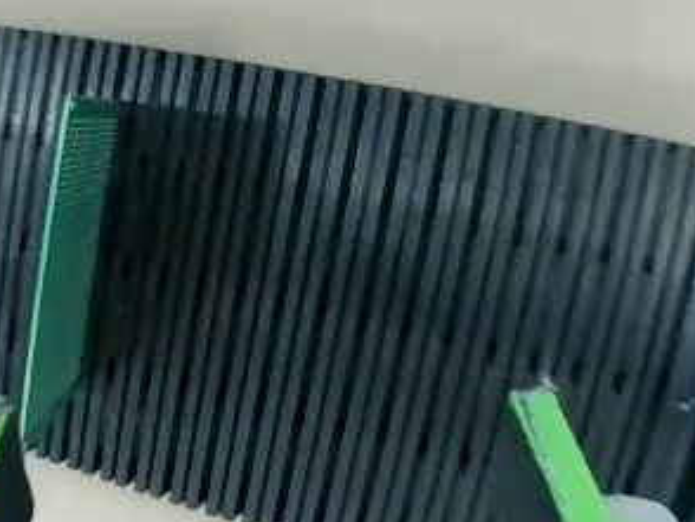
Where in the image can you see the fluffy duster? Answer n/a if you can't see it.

n/a

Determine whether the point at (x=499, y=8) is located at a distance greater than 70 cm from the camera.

No

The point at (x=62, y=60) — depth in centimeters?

Approx. 32.3 cm

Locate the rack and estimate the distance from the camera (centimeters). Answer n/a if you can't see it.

(x=365, y=312), 31.6 cm

